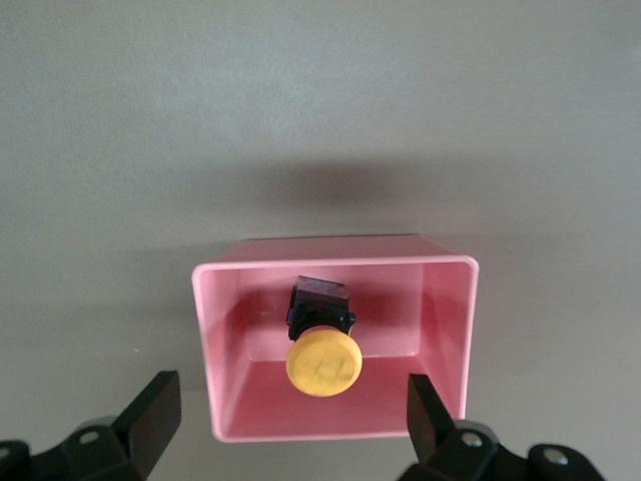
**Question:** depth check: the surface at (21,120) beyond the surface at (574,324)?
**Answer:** no

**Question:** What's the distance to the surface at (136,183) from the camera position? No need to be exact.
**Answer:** I'd say 25 cm.

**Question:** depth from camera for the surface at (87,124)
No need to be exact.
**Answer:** I'd estimate 24 cm.

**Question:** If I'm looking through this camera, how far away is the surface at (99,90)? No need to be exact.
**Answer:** The camera is 23 cm from the surface at (99,90).

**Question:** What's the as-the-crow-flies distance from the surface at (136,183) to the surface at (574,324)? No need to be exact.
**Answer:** approx 32 cm

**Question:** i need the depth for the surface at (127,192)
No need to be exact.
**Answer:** 25 cm.

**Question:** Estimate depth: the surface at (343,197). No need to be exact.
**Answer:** About 26 cm.

